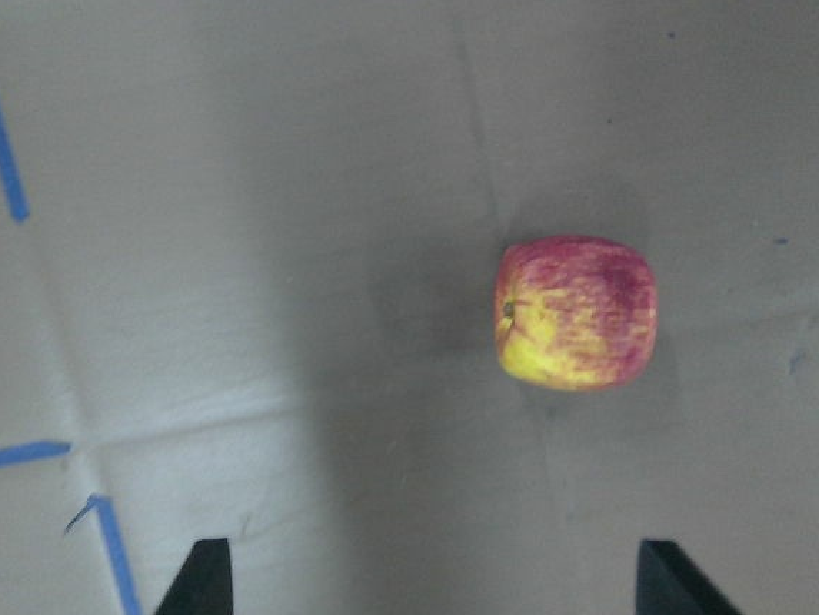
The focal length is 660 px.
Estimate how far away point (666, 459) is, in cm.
34.9
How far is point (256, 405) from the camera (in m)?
0.349
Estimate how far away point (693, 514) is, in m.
0.352
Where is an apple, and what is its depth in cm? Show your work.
Pixel: (576, 296)
Opposite edges: (495, 312), (656, 312)
Size in the image = 656 − 495 = 161 px
Real size ≈ 7.0 cm
Depth = focal length × real size / size in the image = 660 × 7.0 / 161 = 28.7 cm
